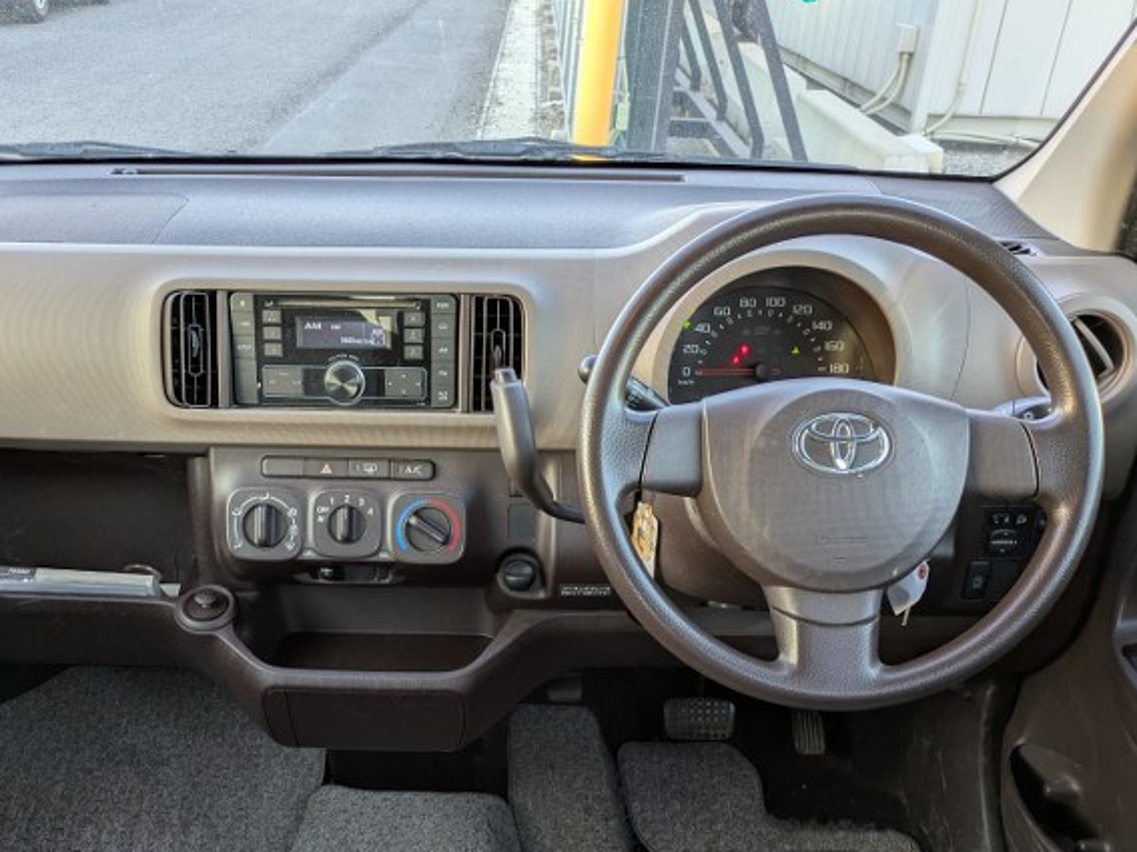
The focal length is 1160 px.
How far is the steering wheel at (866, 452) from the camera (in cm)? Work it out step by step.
Edges: (579, 452), (1106, 452)
Actual size ≈ 38.7 cm
Size in pixels = 1106 - 579 = 527 px
Distance from the camera = focal length × actual size / size in pixels = 1160 × 38.7 / 527 = 85.2 cm
